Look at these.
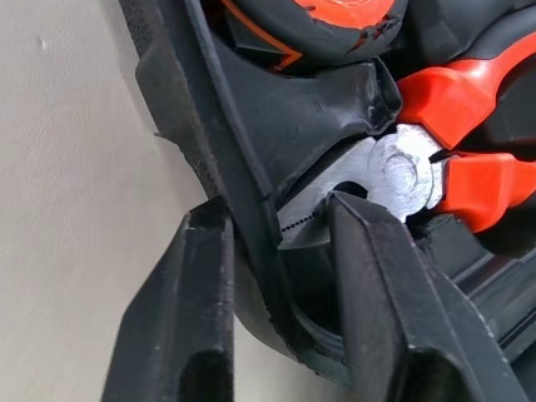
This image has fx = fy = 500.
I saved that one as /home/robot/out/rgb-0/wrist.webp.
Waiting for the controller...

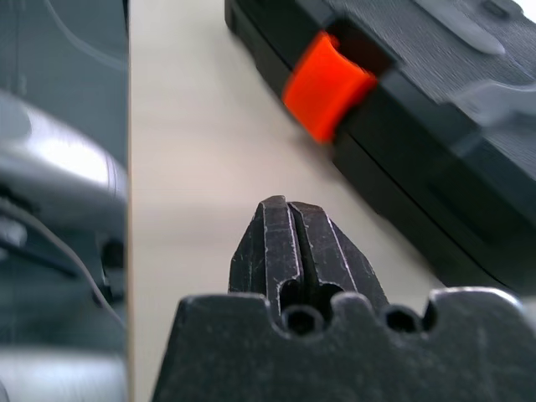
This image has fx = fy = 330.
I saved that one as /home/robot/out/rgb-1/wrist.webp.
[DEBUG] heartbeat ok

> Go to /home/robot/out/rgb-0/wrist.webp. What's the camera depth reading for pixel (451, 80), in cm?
11.9
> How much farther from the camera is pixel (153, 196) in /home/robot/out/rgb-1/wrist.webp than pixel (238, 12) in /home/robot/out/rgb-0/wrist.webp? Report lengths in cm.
5.2
